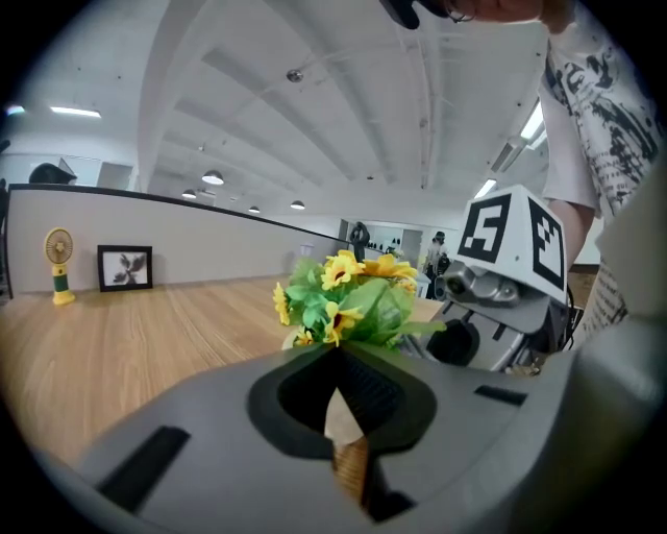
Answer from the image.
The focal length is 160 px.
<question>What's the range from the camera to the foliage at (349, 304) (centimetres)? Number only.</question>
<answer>12.0</answer>
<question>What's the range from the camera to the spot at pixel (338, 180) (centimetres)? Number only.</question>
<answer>546.1</answer>
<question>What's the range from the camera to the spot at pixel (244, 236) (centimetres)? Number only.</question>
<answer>55.3</answer>
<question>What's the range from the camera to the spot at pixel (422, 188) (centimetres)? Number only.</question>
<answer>442.0</answer>
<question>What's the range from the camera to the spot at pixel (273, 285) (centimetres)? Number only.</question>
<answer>55.6</answer>
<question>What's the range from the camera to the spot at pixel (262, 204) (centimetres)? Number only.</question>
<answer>593.5</answer>
